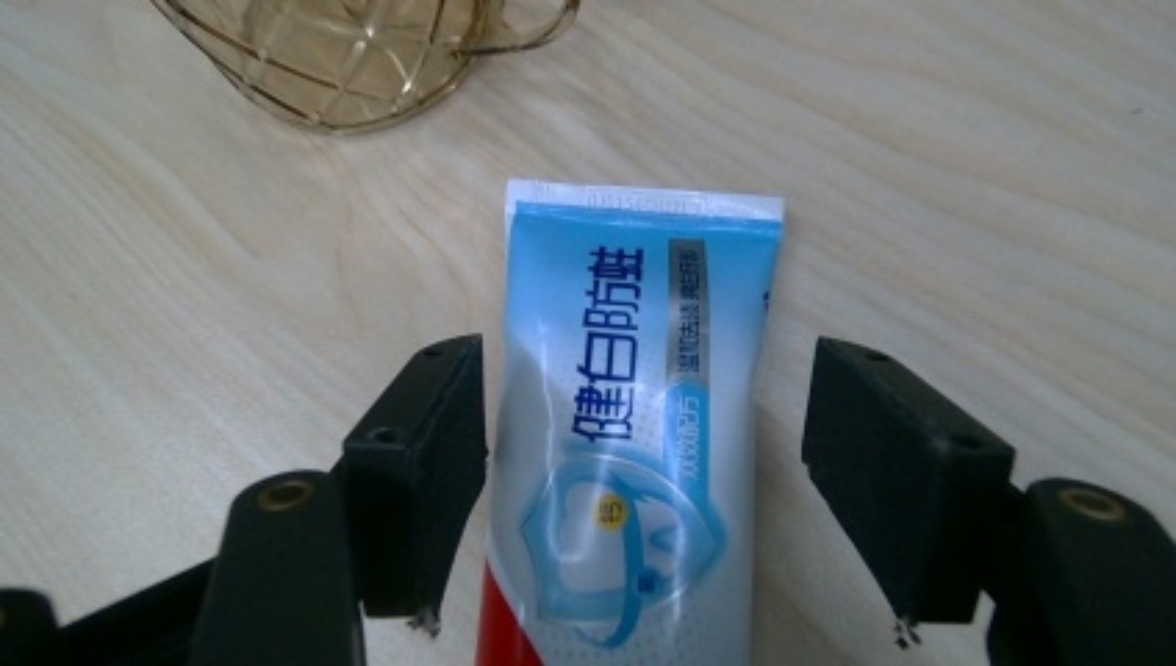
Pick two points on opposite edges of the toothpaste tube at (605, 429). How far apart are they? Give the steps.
Actual size ≈ 4.3 cm
Endpoints: (501, 422), (750, 439)
Size in the image = sqrt((750 - 501)^2 + (439 - 422)^2) = 250 px
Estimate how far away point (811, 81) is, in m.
0.15
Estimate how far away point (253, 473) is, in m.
0.12
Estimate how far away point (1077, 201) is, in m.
0.13
